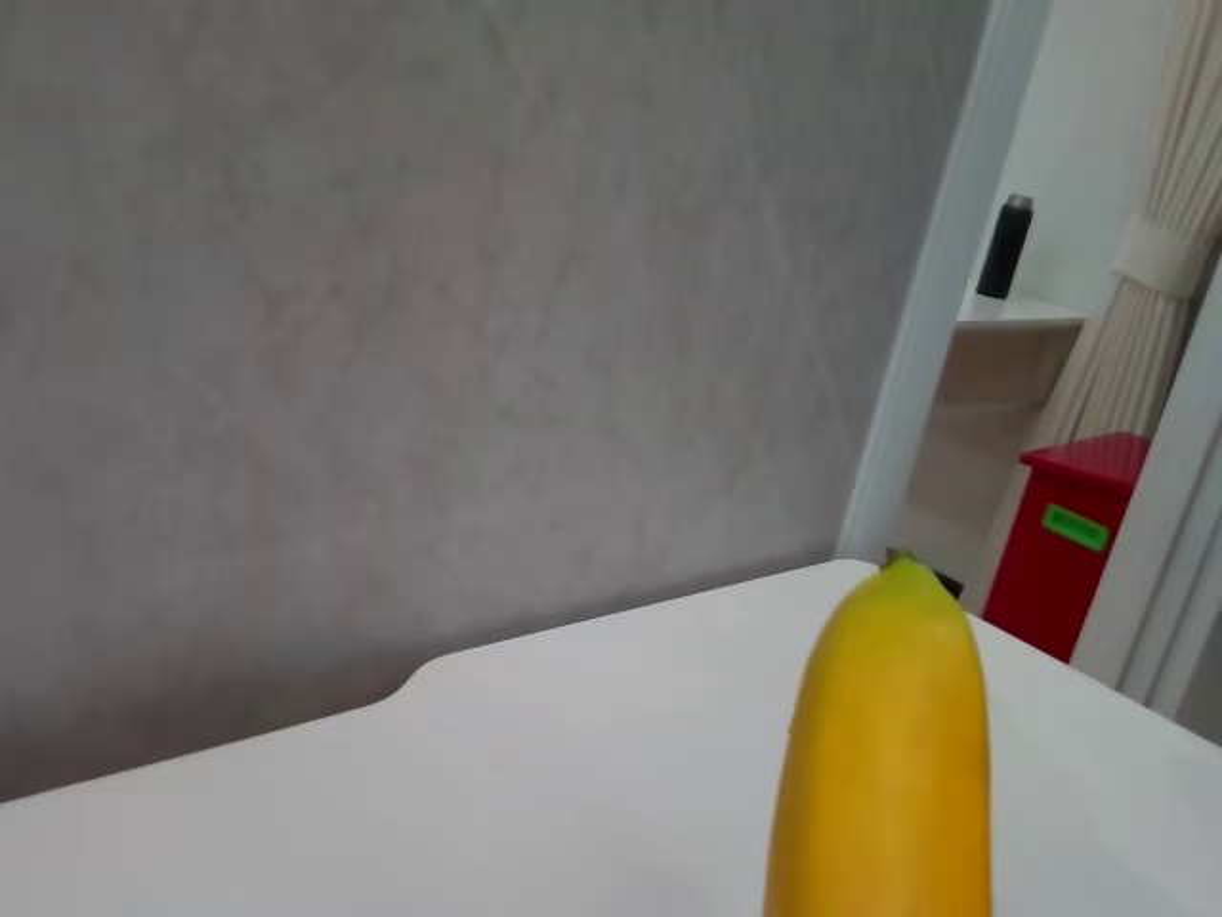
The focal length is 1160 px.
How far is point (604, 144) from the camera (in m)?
0.533
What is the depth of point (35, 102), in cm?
37.8
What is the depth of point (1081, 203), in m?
1.759
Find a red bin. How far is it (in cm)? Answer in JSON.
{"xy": [1072, 535], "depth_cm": 161.5}
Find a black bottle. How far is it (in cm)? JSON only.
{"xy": [1007, 247], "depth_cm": 179.5}
